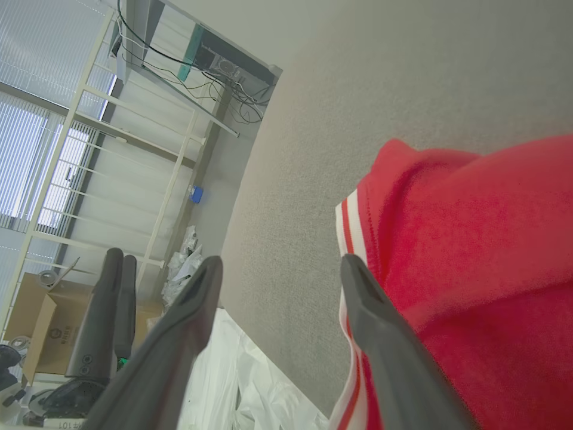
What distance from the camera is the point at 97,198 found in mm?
1692

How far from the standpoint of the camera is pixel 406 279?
144mm

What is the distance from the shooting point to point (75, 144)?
1615 millimetres

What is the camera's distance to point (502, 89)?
0.157 metres

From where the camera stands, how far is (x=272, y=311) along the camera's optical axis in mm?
291

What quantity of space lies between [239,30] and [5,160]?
154.8cm

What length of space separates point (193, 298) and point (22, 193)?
2.073m

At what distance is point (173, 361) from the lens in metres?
0.067

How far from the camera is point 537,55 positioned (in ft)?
0.482

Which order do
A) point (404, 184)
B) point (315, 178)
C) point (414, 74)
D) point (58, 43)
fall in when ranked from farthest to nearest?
point (58, 43) > point (315, 178) > point (414, 74) > point (404, 184)

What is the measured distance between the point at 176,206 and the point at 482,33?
6.048 ft

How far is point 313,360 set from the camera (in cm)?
21.6

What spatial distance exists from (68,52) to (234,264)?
187.1 cm

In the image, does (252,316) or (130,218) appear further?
(130,218)

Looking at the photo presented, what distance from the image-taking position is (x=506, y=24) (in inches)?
6.67

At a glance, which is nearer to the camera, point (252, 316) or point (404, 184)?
point (404, 184)

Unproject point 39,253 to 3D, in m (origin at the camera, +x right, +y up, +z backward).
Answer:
(-1.436, -0.224, -1.609)

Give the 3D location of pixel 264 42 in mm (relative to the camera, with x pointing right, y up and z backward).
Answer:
(-71, 559, -930)

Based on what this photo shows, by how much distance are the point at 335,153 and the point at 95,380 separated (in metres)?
0.249

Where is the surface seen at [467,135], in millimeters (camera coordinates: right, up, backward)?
(102, 45, -165)

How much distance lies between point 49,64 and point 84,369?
202.5 cm

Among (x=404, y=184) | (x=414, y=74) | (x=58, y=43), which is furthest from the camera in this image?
(x=58, y=43)

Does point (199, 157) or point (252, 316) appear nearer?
point (252, 316)
